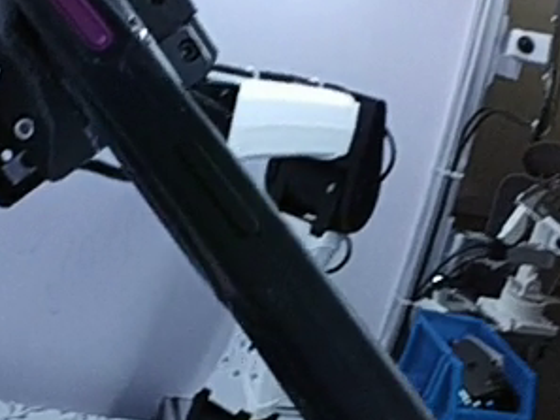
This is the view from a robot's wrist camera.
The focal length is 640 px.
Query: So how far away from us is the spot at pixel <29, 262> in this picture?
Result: 742 mm
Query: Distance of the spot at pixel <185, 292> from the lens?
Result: 797 mm
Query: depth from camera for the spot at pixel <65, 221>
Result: 743 mm
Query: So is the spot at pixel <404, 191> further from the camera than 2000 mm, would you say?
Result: nope
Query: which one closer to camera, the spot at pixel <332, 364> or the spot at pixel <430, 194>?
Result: the spot at pixel <332, 364>
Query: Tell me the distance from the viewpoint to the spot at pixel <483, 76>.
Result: 783 mm
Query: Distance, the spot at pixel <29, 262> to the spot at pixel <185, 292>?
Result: 199 mm
